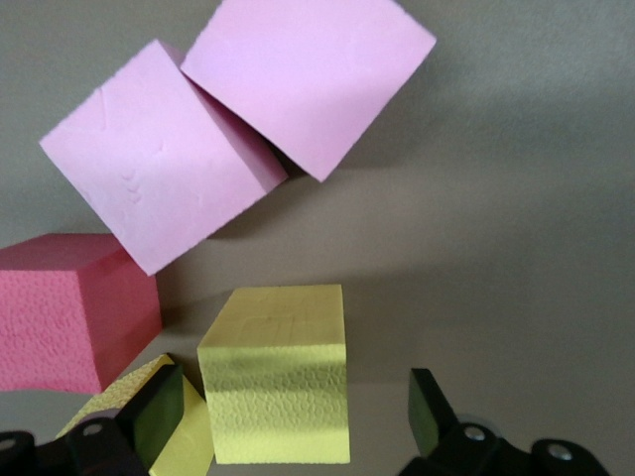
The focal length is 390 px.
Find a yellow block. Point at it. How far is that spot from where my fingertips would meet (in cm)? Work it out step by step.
Where the fingertips would meet: at (296, 387), depth ≈ 16.4 cm
Yellow block: at (272, 352), depth ≈ 15.4 cm
Ahead = object depth - fingertip depth = 15.4 - 16.4 = -1.0 cm
Right of the fingertips ≈ -0.9 cm
Down from the fingertips ≈ -1.8 cm
Straight-line distance = √(ahead² + right² + down²) = √((-1.0)² + (-0.9)² + (-1.8)²) = 2.2 cm
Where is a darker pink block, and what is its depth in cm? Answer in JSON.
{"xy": [80, 314], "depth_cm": 15.9}
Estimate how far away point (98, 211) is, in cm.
14.5
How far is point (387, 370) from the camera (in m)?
0.227
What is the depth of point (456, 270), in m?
0.207
